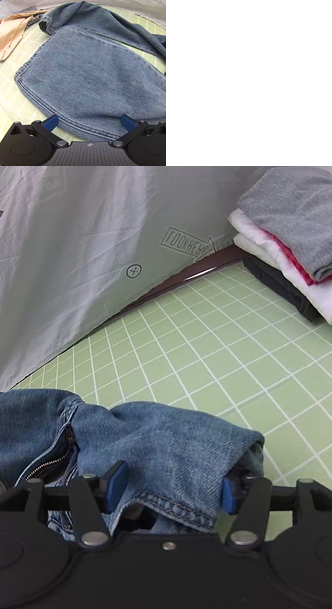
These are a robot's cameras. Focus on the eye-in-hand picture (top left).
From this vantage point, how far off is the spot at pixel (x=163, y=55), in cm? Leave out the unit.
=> 16.6
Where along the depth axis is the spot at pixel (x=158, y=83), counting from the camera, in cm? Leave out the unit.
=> 13.4
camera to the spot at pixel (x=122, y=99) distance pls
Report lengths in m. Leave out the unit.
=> 0.127
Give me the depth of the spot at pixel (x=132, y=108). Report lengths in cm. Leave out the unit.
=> 11.5
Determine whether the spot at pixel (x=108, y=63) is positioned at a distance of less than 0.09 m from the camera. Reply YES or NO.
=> NO
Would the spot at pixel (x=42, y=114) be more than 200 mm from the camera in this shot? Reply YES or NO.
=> NO
